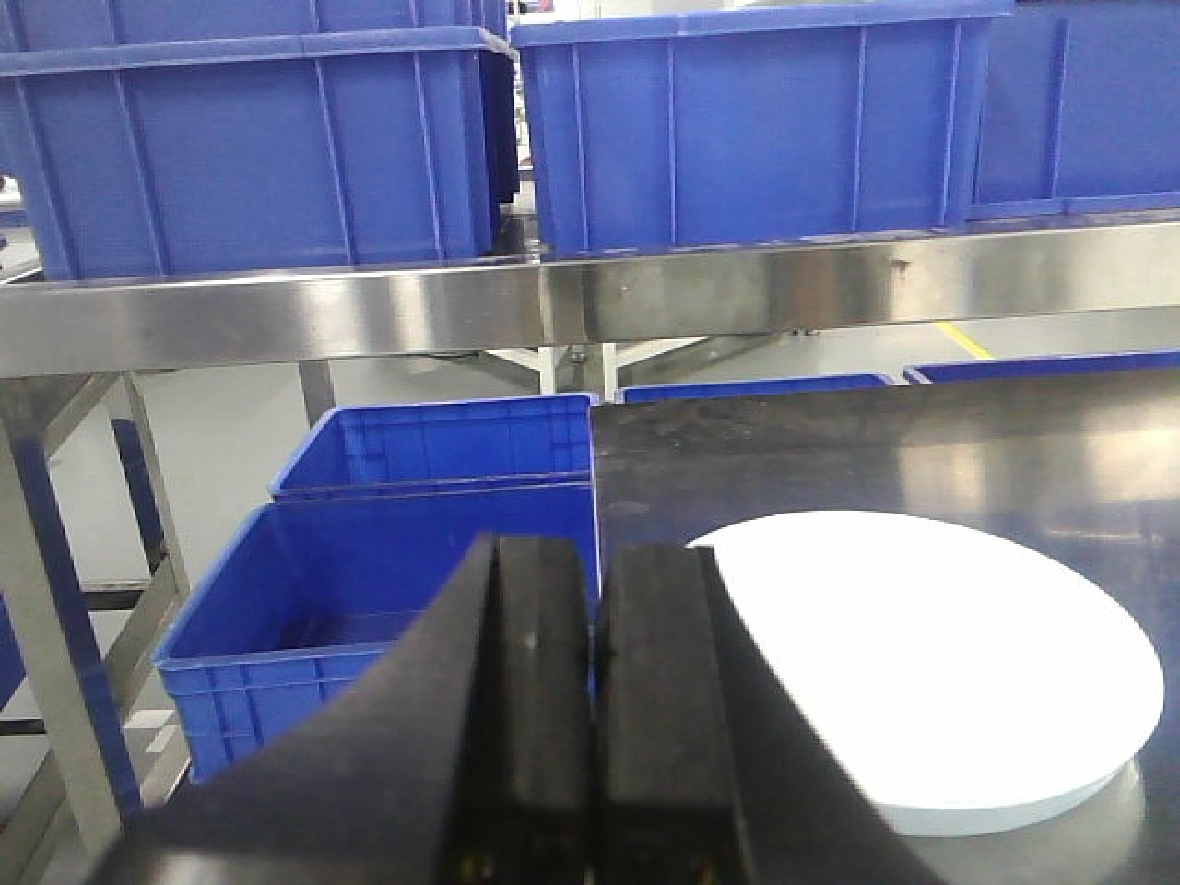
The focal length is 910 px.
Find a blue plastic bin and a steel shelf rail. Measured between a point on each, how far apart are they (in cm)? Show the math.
Blue plastic bin: pixel (321, 581), depth: about 113.4 cm
Steel shelf rail: pixel (83, 332), depth: about 63.0 cm
Offset in the image plane: about 27.0 cm
Depth offset = 113.4 - 63.0 = 50.4 cm
Distance = sqrt(offset in the image plane^2 + depth offset^2) = sqrt(27.0^2 + 50.4^2) = 57.2 cm
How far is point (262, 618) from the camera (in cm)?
104.0
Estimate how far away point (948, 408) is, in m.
0.597
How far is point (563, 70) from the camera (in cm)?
64.6
